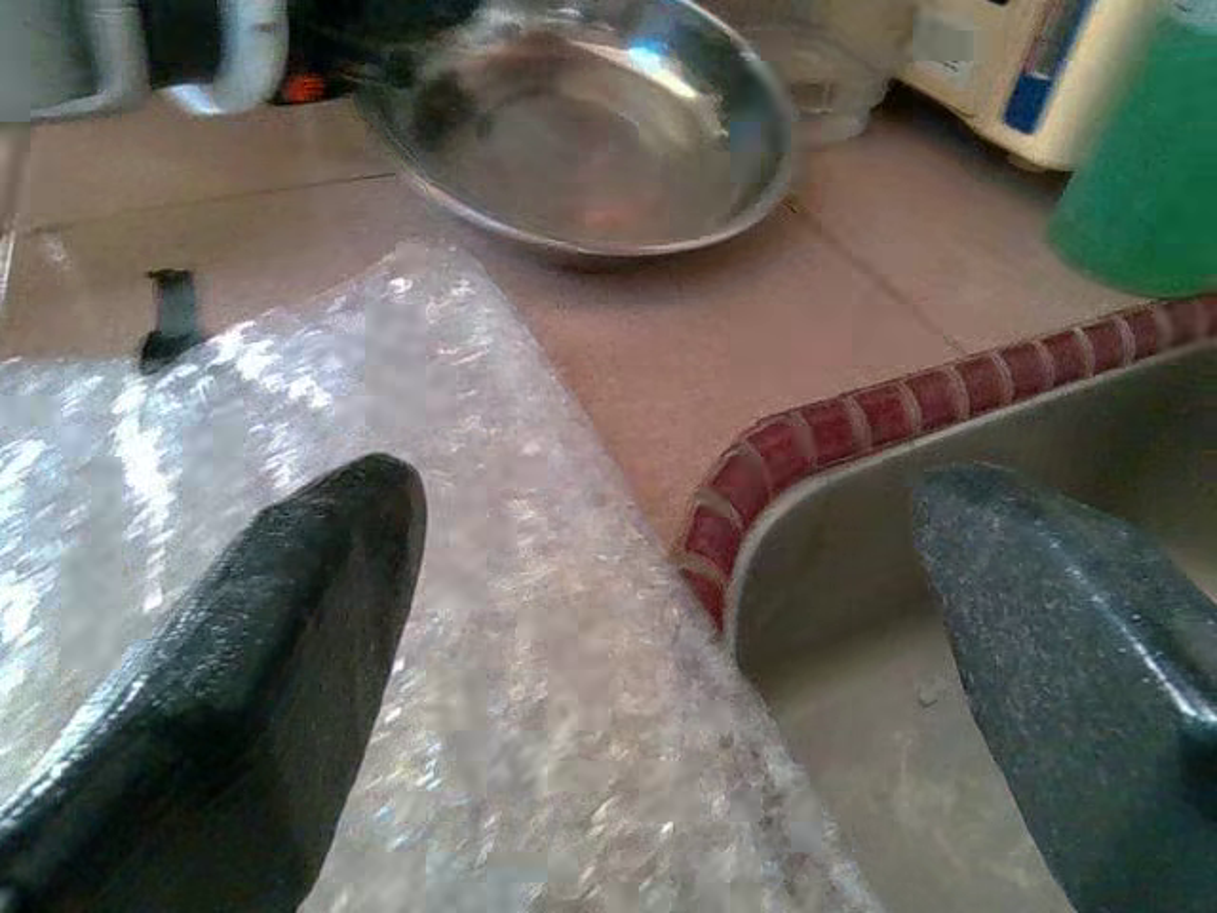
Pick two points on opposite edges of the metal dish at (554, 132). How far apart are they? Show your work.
True span ≈ 15.6 cm
Opposite edges: (388, 137), (794, 125)
Apparent span = sqrt((794 - 388)^2 + (137 - 125)^2) = 406 px
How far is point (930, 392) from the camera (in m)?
0.237
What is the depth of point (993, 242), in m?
0.296
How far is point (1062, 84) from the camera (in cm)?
28.1
